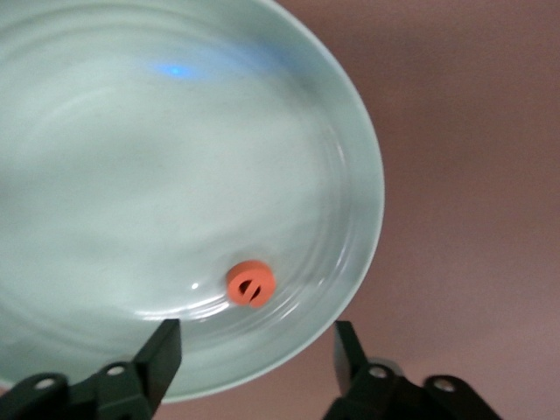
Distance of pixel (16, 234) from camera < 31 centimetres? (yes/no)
yes
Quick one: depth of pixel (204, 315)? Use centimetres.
18.1 centimetres from the camera.
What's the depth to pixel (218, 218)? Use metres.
It's roughly 0.156 metres from the lens.
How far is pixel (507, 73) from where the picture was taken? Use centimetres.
Approximately 15.8 centimetres.
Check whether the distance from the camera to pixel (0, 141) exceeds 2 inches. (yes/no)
yes
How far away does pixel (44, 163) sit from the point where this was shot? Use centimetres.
Approximately 13.1 centimetres.
